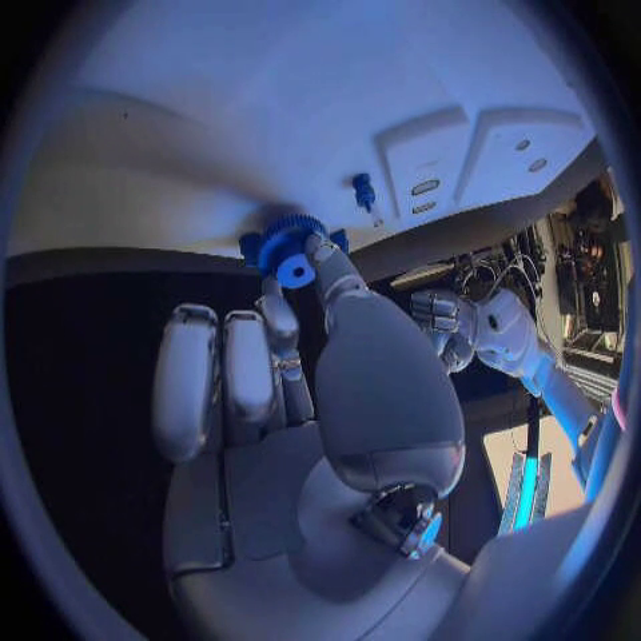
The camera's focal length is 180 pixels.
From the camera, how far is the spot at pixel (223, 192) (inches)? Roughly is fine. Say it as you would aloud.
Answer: Four inches
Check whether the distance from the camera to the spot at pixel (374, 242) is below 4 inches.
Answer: No
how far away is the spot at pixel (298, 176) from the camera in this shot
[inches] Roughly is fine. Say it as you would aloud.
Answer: Four inches
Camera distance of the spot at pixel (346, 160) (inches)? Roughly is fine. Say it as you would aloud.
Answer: Four inches
